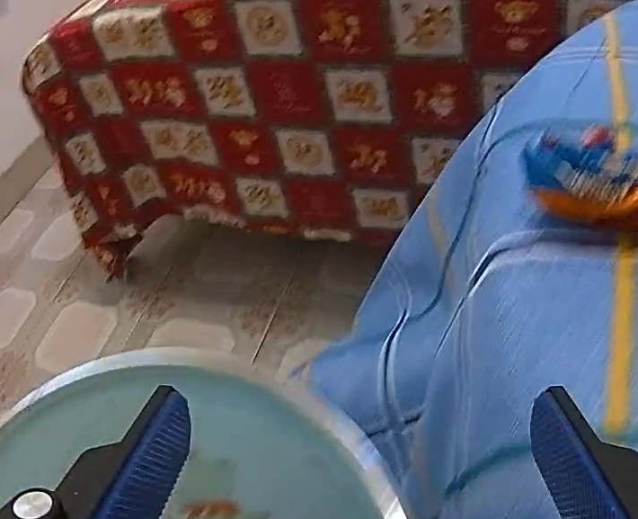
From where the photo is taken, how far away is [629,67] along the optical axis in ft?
0.851

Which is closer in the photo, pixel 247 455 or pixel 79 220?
pixel 247 455

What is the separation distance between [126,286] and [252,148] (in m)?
0.561

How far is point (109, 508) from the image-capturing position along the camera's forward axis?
7.6 cm

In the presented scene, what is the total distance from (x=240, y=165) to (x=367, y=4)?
13.77 inches

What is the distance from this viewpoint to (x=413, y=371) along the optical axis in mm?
339

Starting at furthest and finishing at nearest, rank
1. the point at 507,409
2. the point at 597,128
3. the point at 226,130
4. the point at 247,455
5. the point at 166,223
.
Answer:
the point at 166,223 > the point at 226,130 > the point at 247,455 > the point at 597,128 > the point at 507,409

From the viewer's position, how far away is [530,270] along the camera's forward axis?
18.8cm

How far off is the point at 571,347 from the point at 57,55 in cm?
89.4

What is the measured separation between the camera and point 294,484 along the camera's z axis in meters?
0.263

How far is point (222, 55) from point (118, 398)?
57.1cm

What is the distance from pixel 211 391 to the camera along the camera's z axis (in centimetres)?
22.0

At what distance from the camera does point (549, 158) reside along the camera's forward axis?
184 millimetres

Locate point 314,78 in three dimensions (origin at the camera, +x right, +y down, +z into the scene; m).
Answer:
(-0.008, -0.227, 0.675)

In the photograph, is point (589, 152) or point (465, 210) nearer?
point (589, 152)

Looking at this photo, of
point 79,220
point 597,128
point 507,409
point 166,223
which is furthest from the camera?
point 166,223

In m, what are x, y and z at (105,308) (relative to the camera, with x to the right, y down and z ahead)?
(-0.476, 0.110, 1.169)

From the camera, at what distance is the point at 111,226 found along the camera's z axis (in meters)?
1.036

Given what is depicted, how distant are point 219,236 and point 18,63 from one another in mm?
1050

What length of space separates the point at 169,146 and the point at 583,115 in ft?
2.429

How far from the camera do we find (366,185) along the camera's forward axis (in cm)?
78.0

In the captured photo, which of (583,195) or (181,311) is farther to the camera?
(181,311)

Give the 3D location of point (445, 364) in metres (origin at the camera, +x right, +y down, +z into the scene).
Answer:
(0.054, 0.046, 0.234)
